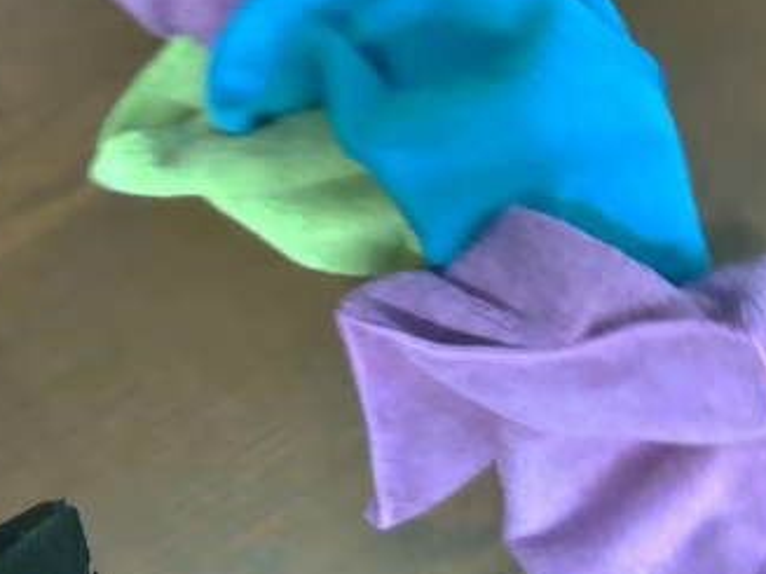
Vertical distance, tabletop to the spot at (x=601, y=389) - 3 inches
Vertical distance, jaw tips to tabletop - 10 inches
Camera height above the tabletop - 14 inches
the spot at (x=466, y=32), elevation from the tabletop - 2 inches
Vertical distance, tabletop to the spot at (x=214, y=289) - 0 inches
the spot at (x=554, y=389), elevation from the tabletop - 3 inches
